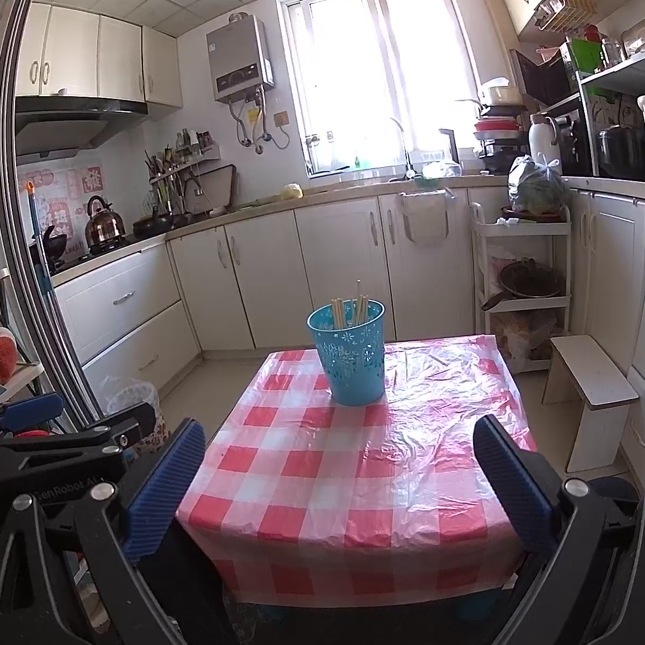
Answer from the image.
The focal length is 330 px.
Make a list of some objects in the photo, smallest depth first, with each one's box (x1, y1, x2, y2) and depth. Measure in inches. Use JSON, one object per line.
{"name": "red cloth", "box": [177, 336, 536, 607], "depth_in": 15.8}
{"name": "blue plastic basket", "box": [307, 300, 384, 406], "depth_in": 21.0}
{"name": "white step stool", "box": [542, 335, 639, 472], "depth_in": 30.5}
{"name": "white thermos jug", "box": [529, 114, 562, 173], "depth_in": 40.5}
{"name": "black frying pan", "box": [482, 259, 562, 311], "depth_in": 45.1}
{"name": "metal kettle", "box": [85, 195, 127, 248], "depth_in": 53.3}
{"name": "black frying pan", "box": [133, 205, 174, 240], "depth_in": 62.7}

